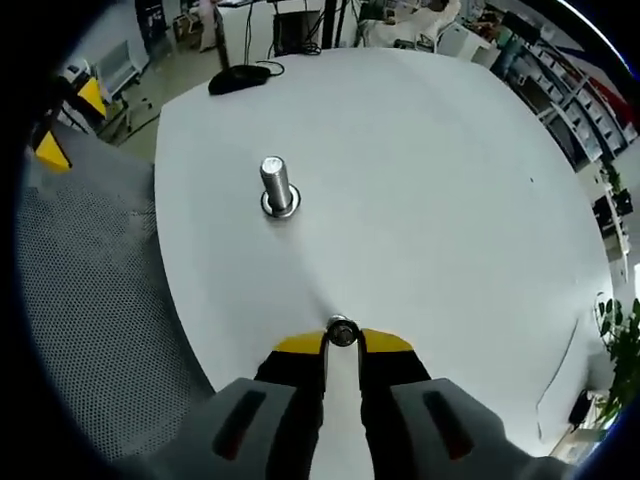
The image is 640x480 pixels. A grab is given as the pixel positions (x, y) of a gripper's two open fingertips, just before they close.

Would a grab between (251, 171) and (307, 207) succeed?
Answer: Yes

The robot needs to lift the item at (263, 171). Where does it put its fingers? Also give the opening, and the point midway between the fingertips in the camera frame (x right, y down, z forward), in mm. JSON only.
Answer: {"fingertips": [[254, 197], [302, 182]], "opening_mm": 41, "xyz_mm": [-45, -40, 165]}

